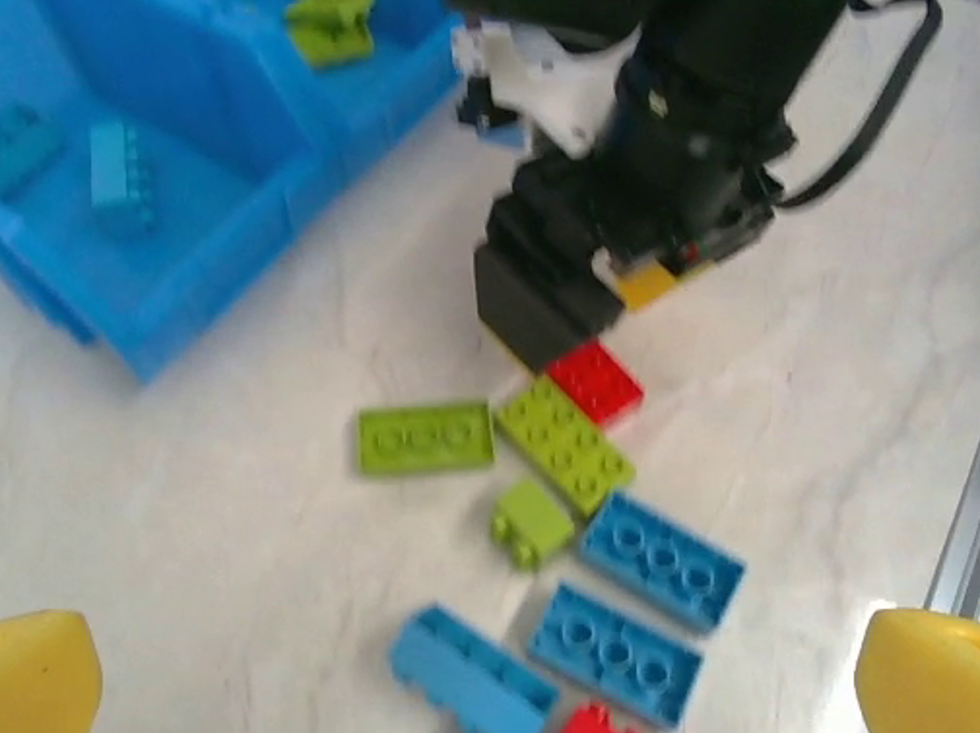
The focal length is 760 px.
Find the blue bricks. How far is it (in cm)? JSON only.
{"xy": [618, 640], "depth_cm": 30.3}
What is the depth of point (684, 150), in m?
0.254
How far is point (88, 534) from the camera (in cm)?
34.9
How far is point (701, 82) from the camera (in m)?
0.241
